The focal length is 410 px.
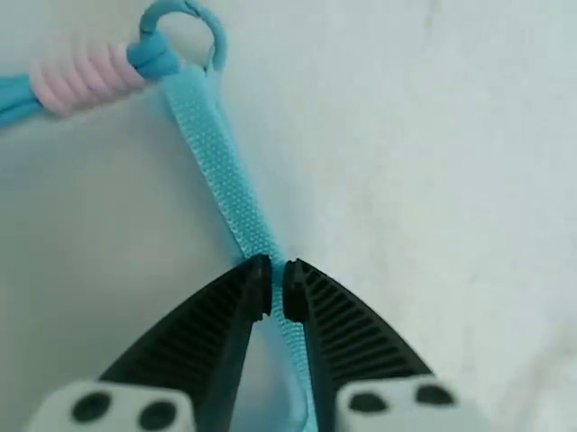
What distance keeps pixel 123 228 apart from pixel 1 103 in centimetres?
5.4

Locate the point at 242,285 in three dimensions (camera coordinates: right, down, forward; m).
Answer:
(-0.016, 0.020, 0.118)

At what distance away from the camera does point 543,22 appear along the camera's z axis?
135 millimetres

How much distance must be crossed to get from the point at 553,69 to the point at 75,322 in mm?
186

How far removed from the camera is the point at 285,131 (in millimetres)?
137

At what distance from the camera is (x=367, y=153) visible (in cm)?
13.8

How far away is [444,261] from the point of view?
0.142 metres

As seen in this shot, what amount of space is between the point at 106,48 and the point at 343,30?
0.249 feet

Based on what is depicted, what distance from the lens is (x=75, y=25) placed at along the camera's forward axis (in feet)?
0.424

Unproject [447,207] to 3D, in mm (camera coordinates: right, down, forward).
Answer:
(52, -3, 140)

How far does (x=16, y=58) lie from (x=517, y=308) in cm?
18.7

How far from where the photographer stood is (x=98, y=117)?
13.4 cm

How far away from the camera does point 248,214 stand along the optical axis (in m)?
0.134

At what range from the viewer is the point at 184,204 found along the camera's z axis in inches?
5.36

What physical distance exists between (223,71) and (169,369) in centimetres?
9.4

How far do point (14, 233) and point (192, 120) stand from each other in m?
0.071

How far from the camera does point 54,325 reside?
0.144m

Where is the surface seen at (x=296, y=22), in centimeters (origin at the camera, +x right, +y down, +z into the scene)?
(0.0, -6.3, 13.3)
